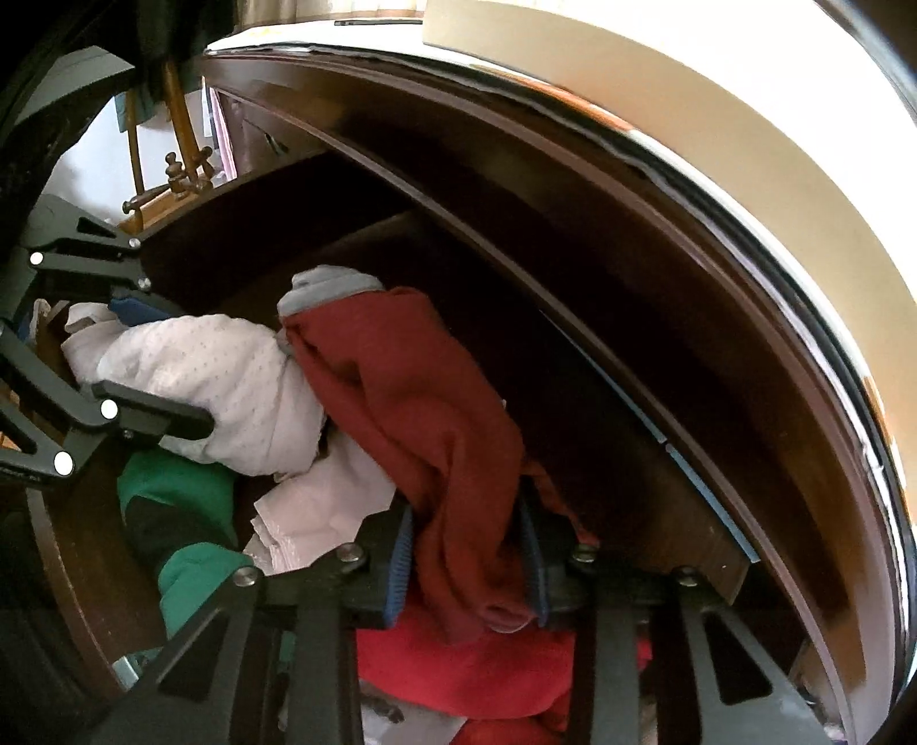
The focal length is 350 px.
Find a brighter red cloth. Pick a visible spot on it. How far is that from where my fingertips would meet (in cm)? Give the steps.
Where the fingertips would meet: at (466, 492), depth: about 12.9 cm
Brighter red cloth: at (380, 360), depth: about 10.4 cm
Ahead = object depth - fingertip depth = 10.4 - 12.9 = -2.5 cm
Right of the fingertips: about -2.6 cm
Down from the fingertips: about -4.7 cm
Total distance = sqrt(ahead^2 + right^2 + down^2) = sqrt((-2.5)^2 + (-2.6)^2 + (-4.7)^2) = 5.9 cm
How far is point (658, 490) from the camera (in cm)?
18.3
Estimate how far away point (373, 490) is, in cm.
13.6
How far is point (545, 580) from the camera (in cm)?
7.0
